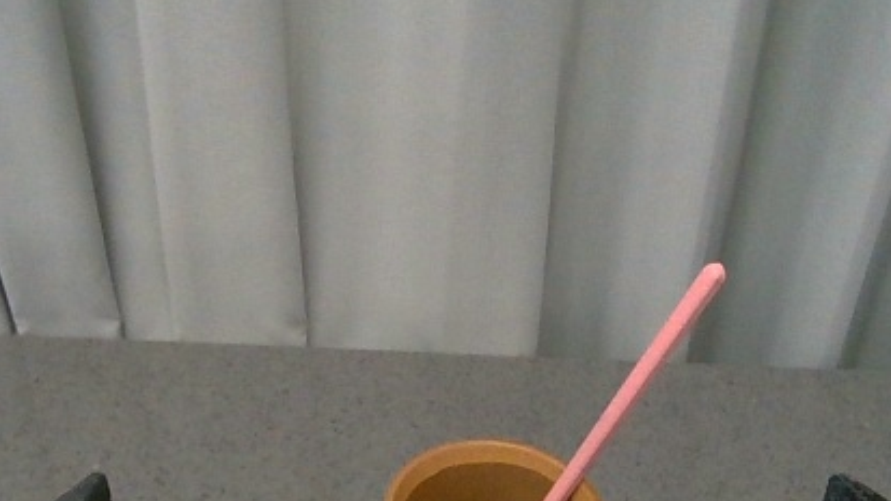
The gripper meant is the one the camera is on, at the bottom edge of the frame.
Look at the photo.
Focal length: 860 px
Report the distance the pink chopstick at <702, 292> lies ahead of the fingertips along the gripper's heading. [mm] 185 millimeters
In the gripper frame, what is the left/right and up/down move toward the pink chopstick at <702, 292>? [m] right 0.104 meters, down 0.076 meters
